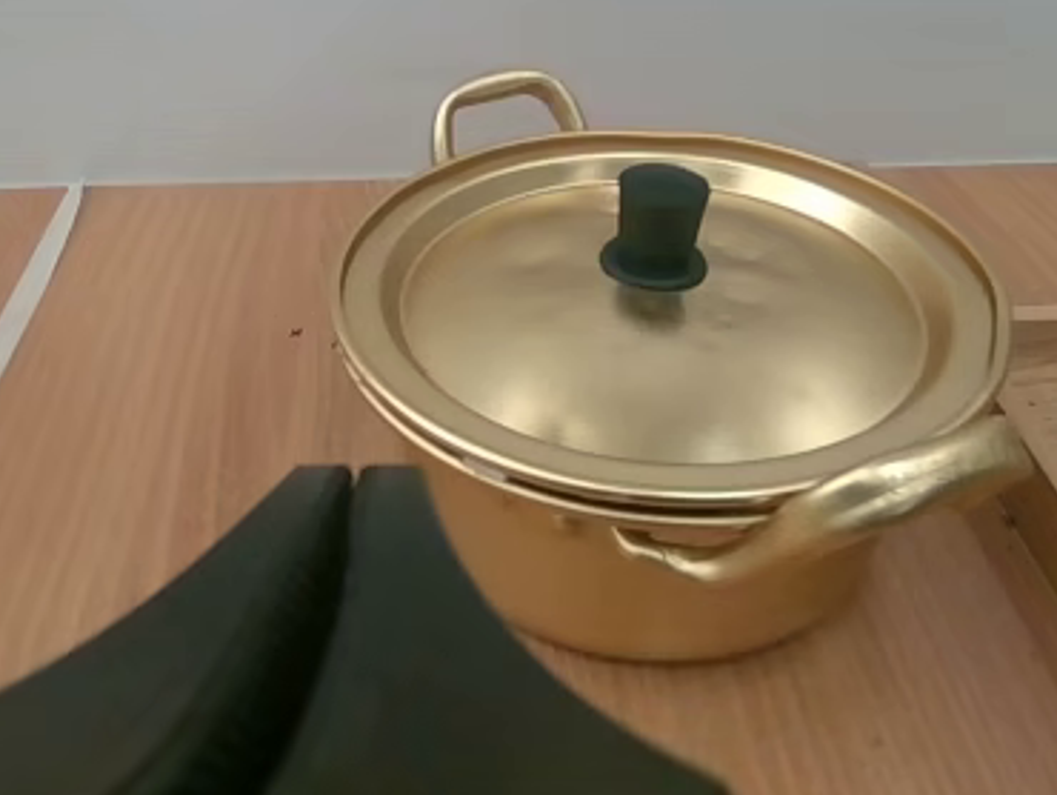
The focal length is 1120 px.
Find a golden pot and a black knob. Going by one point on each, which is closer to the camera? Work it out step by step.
Golden pot: pixel (675, 413), depth ≈ 24.3 cm
Black knob: pixel (658, 227), depth ≈ 27.0 cm
Depths: 24.3 < 27.0
Closer: golden pot
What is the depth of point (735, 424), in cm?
24.0
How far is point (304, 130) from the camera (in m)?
0.482
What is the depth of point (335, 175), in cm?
49.3
